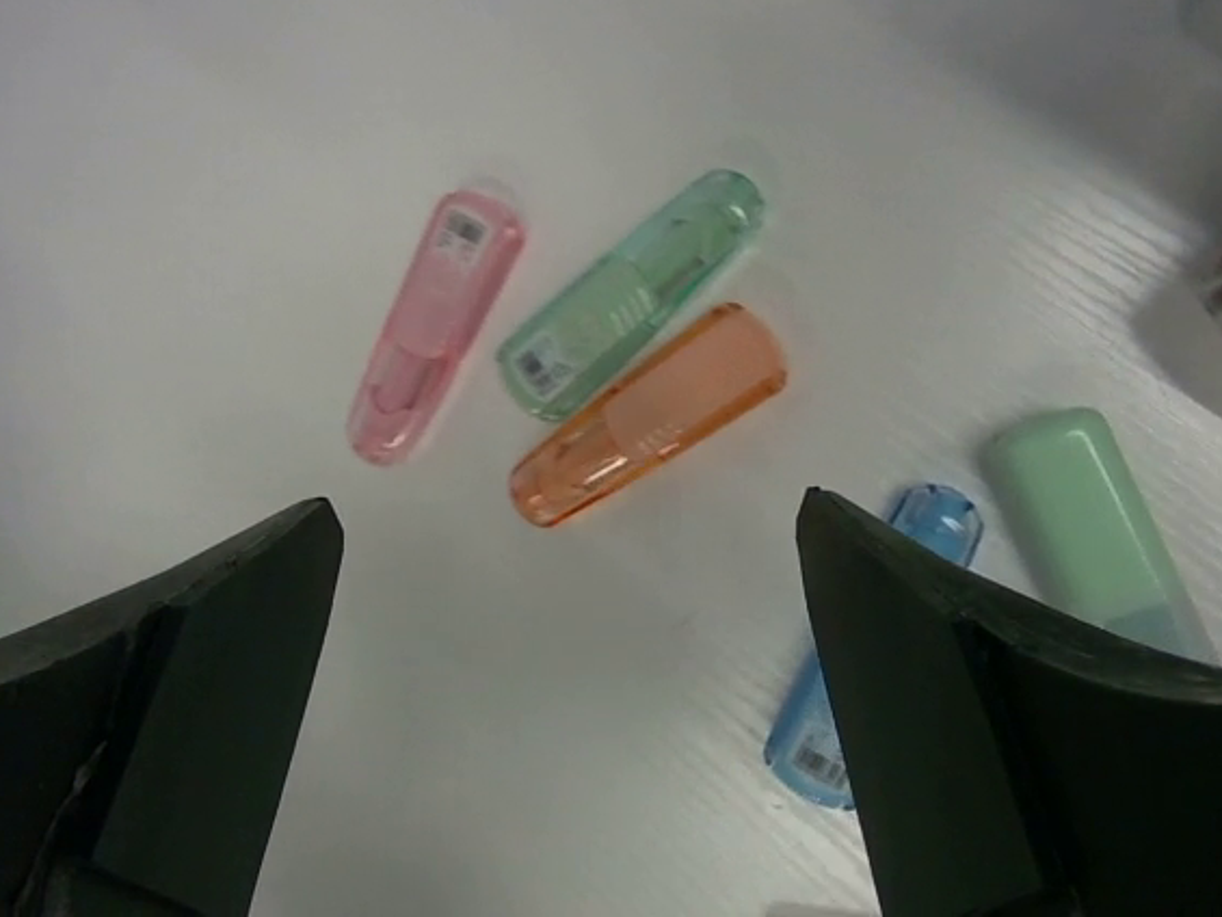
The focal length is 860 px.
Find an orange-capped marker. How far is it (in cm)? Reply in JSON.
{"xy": [725, 364], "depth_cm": 21.5}
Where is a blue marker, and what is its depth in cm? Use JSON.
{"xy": [935, 515], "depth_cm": 20.3}
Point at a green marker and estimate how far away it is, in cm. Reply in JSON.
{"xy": [1071, 494], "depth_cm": 18.7}
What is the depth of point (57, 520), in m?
0.309
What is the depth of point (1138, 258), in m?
0.196
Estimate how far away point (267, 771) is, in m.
0.115
